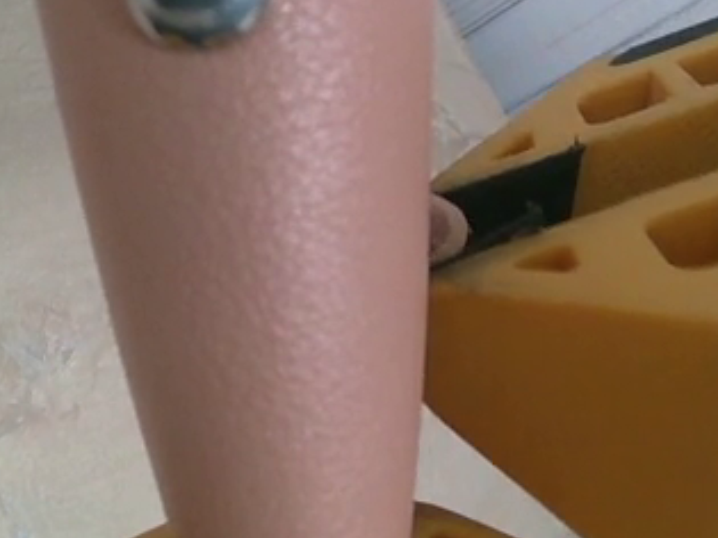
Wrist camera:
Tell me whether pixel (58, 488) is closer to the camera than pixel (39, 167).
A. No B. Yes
B.

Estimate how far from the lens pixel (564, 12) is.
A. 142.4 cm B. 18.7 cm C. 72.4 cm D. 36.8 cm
C.

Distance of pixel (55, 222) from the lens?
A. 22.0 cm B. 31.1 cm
B.

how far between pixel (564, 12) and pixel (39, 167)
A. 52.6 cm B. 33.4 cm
A.

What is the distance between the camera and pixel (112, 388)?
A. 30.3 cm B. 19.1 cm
A.

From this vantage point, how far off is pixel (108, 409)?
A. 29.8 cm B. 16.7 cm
A.

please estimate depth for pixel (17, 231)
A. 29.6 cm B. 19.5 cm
A.

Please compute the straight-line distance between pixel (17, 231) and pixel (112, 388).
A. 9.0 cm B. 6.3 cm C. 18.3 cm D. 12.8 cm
B.

